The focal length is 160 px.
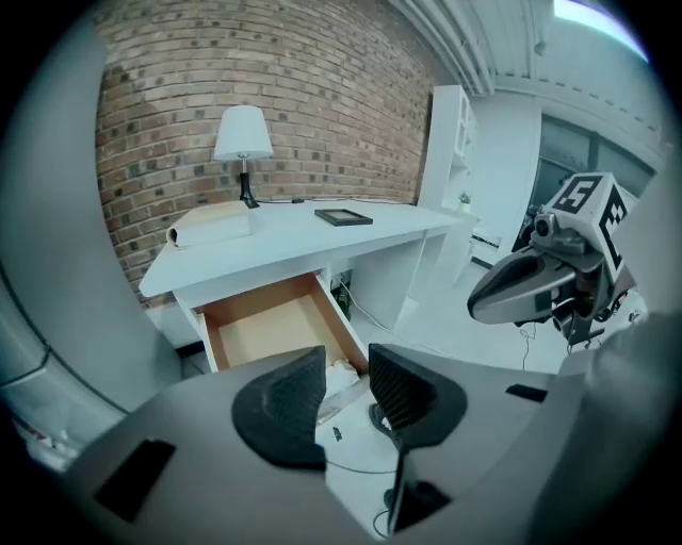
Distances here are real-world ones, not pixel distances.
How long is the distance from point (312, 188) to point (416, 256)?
65.2cm

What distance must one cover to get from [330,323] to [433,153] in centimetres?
171.3

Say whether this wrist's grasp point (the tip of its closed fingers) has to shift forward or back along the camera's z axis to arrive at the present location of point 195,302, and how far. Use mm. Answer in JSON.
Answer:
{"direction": "forward", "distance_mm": 123}

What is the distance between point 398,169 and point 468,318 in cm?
137.2

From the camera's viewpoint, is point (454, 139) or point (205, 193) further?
point (454, 139)

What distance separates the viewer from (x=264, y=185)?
0.66 m

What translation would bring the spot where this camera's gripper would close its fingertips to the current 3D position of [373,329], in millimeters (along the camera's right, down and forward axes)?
(189, 332, 897)

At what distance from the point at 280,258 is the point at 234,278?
4.32 inches

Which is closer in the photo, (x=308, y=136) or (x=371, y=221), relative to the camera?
(x=371, y=221)

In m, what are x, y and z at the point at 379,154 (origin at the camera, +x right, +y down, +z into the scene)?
(0.262, -0.835, 0.994)

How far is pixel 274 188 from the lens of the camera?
69.9 cm

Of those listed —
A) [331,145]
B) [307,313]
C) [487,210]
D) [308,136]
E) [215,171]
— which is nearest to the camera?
[307,313]

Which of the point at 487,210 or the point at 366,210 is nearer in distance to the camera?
the point at 366,210

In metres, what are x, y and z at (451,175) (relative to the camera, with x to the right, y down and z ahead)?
(1.397, -1.244, 1.671)

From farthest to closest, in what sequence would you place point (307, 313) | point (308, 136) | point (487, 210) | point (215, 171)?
point (487, 210)
point (308, 136)
point (215, 171)
point (307, 313)

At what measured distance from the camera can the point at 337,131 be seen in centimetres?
73.4

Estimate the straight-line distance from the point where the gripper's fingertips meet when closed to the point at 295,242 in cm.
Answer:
22.2

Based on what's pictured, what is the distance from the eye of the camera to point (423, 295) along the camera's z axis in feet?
3.67

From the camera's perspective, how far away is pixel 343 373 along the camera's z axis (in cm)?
33.4

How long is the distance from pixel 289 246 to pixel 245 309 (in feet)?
0.75

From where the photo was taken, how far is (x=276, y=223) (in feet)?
1.23

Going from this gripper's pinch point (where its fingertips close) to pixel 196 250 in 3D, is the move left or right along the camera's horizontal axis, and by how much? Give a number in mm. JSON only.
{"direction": "left", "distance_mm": 264}

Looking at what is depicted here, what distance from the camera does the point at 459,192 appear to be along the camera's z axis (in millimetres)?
1663

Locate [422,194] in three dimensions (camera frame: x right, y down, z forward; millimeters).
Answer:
(791, -769, 1426)

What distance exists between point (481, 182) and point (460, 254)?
1261 mm

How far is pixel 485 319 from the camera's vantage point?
11.9 cm

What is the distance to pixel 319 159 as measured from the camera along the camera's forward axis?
761 millimetres
